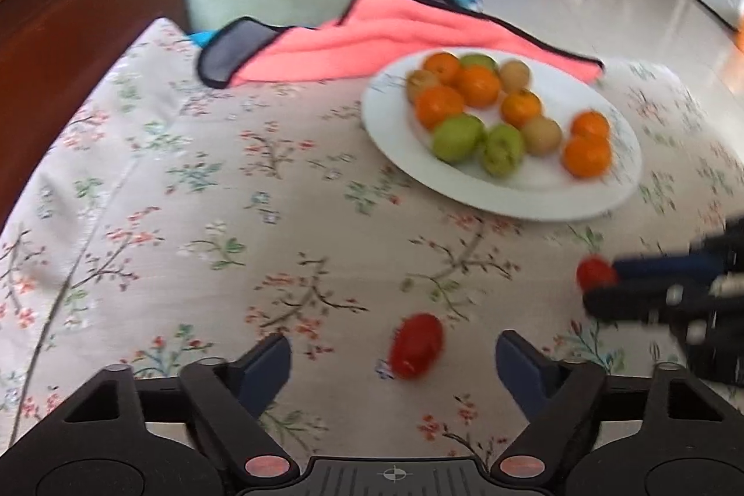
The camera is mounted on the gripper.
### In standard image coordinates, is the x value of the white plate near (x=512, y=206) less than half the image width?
no

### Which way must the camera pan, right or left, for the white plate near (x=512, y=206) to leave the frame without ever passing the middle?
left

